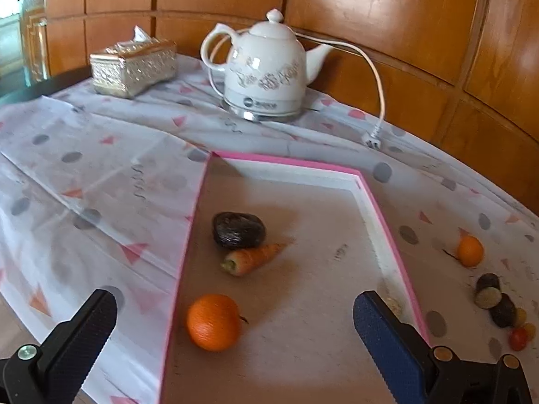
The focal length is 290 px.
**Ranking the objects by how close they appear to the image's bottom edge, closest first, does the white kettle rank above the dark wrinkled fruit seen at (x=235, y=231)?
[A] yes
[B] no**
B

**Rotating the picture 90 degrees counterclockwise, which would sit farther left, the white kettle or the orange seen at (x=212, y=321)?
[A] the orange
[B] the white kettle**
B

